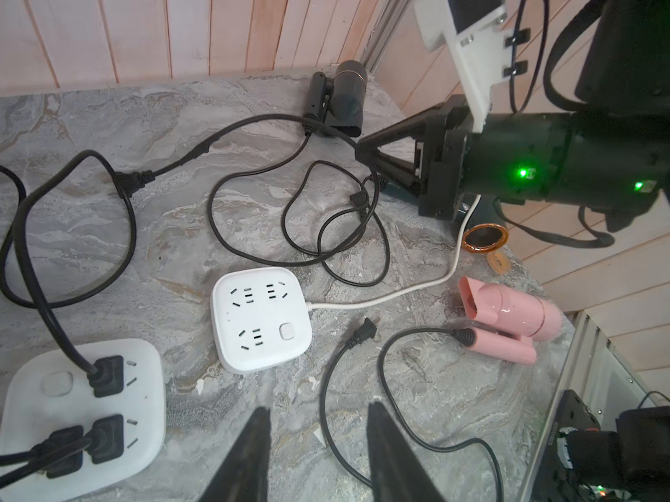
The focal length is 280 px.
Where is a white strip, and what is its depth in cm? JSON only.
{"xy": [262, 319], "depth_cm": 28.7}
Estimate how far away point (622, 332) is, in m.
0.564
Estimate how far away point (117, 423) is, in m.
0.206
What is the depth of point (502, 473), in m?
0.357
